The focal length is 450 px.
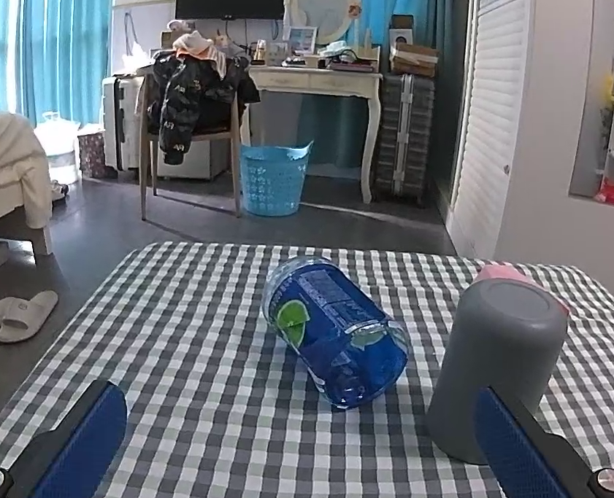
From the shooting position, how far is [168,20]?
2696mm

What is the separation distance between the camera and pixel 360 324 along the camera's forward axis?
27.8 centimetres

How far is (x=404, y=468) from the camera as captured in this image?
0.249 m

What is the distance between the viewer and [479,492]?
9.00 inches

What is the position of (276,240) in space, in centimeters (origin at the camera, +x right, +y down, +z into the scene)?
(-13.3, -3.8, 195.1)

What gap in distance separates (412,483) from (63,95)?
3.738 m

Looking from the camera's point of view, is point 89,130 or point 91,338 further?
point 89,130

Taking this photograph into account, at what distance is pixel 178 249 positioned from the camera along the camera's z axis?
20.64 inches

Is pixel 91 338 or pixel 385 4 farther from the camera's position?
pixel 385 4

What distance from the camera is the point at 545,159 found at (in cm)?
118.0

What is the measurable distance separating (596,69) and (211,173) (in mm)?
2184

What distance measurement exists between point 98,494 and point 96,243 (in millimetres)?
1786

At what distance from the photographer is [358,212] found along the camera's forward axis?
92.34 inches

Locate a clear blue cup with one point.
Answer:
(334, 339)

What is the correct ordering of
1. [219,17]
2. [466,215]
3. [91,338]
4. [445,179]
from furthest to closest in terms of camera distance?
[219,17] > [445,179] > [466,215] > [91,338]

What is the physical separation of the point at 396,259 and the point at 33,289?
1.391 metres

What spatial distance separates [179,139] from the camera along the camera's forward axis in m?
1.770

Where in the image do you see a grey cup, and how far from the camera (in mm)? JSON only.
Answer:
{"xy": [499, 368], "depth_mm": 227}

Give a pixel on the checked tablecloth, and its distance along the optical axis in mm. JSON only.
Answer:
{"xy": [243, 463], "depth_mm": 246}

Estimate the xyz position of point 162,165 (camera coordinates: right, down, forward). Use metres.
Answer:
(-0.900, -0.523, 2.679)
